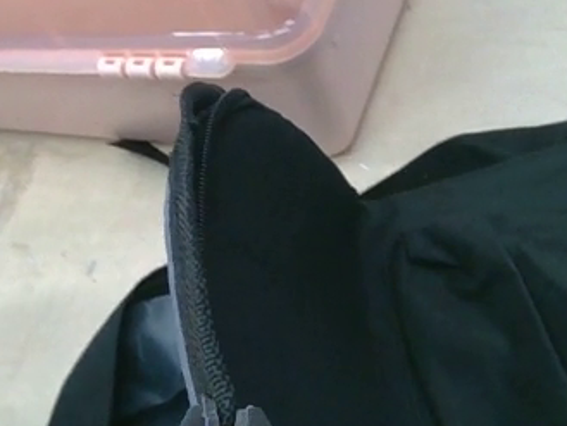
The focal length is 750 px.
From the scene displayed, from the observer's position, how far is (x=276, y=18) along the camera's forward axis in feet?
1.16

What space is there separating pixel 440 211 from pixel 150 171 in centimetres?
22.7

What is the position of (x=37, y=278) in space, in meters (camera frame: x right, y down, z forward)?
(-0.167, 0.044, 0.494)

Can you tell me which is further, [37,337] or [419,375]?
[37,337]

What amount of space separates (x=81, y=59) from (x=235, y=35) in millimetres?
103

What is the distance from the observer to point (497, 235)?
0.34 meters

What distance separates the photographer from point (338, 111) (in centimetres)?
42.3

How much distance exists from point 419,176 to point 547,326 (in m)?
0.12

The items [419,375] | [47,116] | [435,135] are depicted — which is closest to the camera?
[419,375]

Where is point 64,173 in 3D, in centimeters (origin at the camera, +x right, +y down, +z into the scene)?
(-16.1, -2.9, 54.1)

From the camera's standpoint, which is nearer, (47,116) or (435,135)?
(435,135)

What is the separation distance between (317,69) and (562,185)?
13.0cm

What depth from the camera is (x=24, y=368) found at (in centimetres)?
45.8

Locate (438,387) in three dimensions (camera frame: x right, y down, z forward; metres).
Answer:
(0.063, 0.071, 0.308)

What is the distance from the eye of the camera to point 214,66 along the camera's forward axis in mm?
372

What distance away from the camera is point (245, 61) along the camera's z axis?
0.37 metres

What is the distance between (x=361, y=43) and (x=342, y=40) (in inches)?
1.26

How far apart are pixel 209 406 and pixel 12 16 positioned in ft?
1.12

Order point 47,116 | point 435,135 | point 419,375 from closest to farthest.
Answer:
1. point 419,375
2. point 435,135
3. point 47,116

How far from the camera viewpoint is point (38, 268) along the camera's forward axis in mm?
499

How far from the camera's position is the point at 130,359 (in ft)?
1.13

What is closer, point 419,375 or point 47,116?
point 419,375

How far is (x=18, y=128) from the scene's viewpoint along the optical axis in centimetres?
57.1
